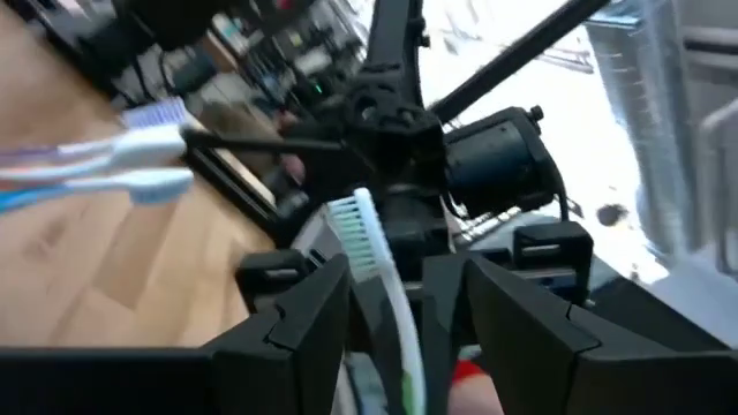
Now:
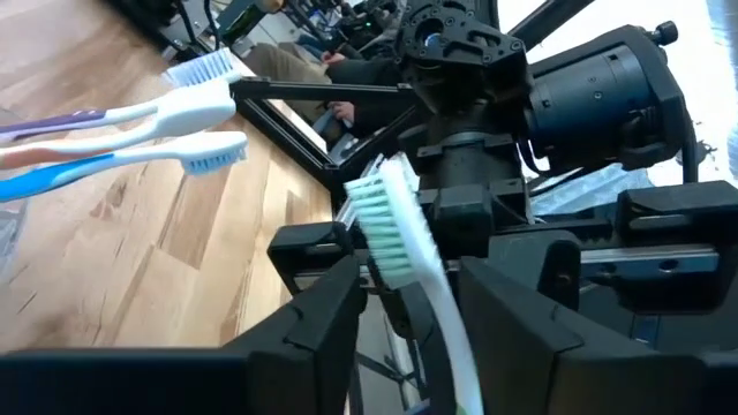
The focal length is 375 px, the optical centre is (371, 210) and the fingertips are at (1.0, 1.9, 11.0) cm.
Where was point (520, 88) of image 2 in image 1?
[439, 151]
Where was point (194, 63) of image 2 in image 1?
[146, 108]
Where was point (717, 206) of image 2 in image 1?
[571, 236]
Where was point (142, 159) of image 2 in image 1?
[92, 188]
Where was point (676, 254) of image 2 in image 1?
[551, 273]
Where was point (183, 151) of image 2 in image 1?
[134, 183]
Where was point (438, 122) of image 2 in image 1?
[377, 177]
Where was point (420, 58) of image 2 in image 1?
[358, 126]
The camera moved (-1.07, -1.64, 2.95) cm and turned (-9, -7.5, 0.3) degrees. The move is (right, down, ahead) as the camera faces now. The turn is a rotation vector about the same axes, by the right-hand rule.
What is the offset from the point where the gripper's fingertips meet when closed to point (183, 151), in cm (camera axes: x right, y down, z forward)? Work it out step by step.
In image 1: (134, 183)
Lens distortion: small
With the camera's turn undone = (134, 183) rotated by (9, 7.5, -0.3) degrees = (193, 128)
Disparity in y = 128 - 151 = -23 px
Pixels from centre = 128 - 210 = -82 px
Depth = (focal length * move down - pixels from centre * move ahead) / disparity = (375 * (-1.64) - (-82) * 2.95) / (-23) = (-615 - (-241.9)) / (-23) = -373.1 / (-23) = 16.2 cm
Right of the camera = (x - centre x) * depth / focal length = (183 - 371) * 16.2 / 375 = -8.1 cm
Down from the camera = (y - centre y) * depth / focal length = (151 - 210) * 16.2 / 375 = -2.5 cm
Offset = (right, down, depth) - fingertips = (-8.1, -2.5, 16.2) - (1.0, 1.9, 11.0) = (-9.1, -4.4, 5.2) cm
Would the fingertips close on that exact spot? no
